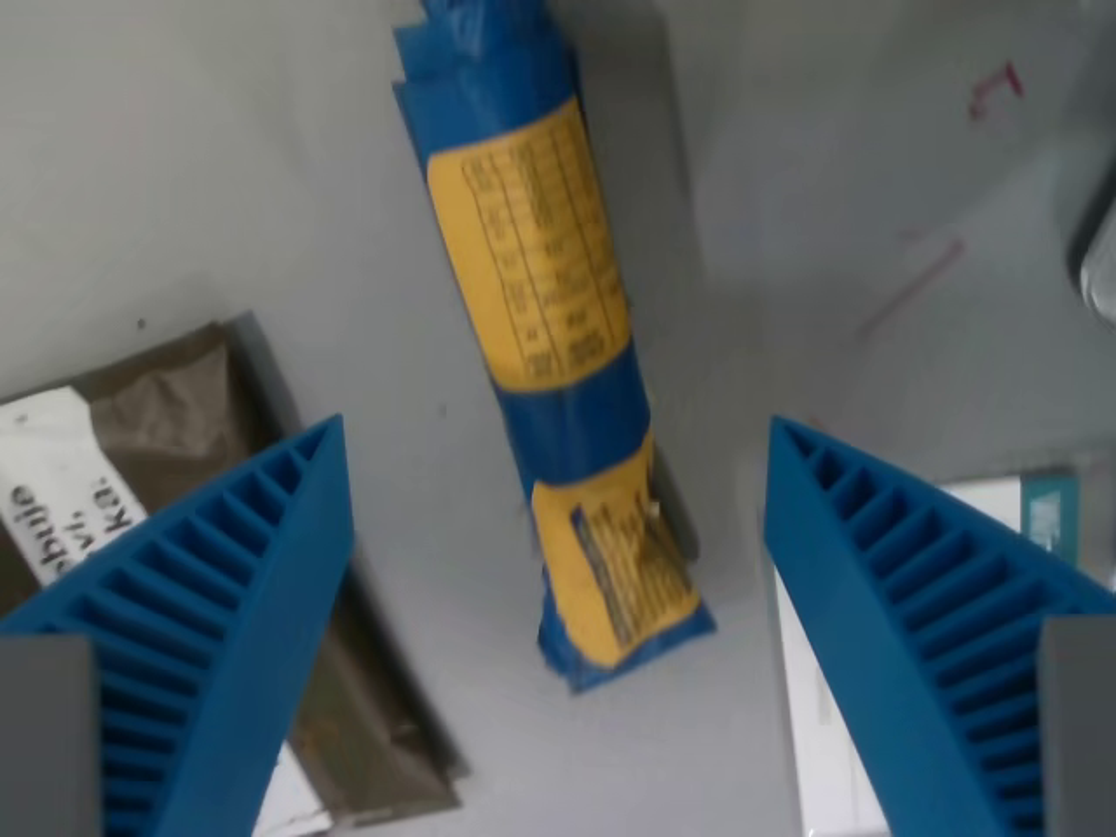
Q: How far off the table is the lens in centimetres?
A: About 22.9 cm
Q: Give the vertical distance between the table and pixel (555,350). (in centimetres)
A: About 3.3 cm
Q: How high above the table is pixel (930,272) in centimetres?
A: About 0.0 cm
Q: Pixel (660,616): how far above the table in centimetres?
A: About 2.6 cm
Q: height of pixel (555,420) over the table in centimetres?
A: About 3.3 cm
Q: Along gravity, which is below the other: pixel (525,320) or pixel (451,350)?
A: Pixel (451,350)
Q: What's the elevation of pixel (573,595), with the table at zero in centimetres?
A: About 3.0 cm
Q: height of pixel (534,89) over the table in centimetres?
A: About 3.3 cm
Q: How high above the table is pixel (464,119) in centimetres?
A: About 3.2 cm
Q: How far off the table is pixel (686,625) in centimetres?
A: About 2.1 cm
